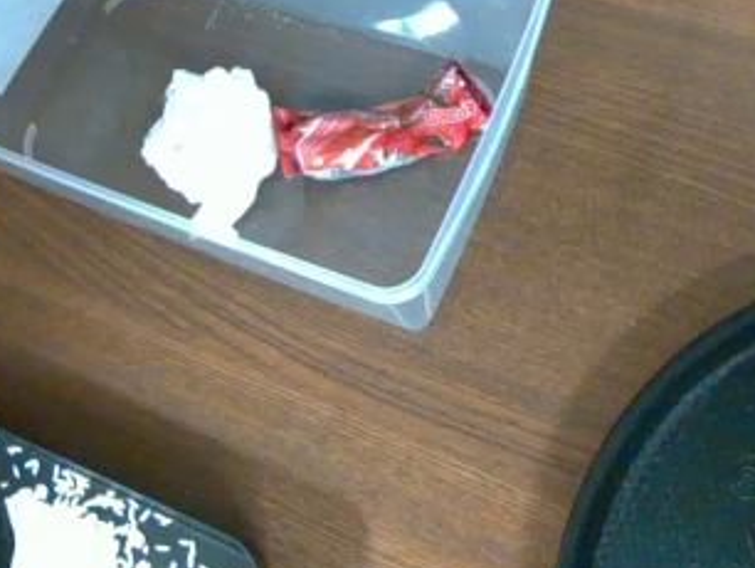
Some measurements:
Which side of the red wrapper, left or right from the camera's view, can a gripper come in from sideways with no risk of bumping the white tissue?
Right
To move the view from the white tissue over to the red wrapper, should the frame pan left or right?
Right
